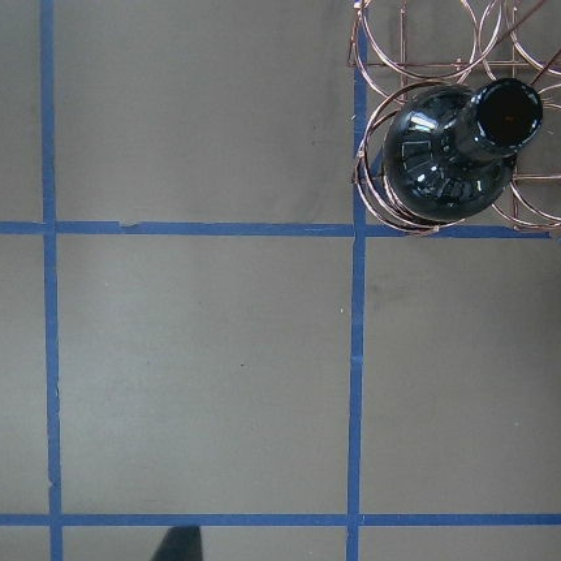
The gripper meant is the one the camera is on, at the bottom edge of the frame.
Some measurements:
TCP centering move for the bottle seen at (445, 124): Right 40 mm; up 137 mm
forward distance from the jaw tips along the approach axis to the bottle seen at (445, 124): 144 mm
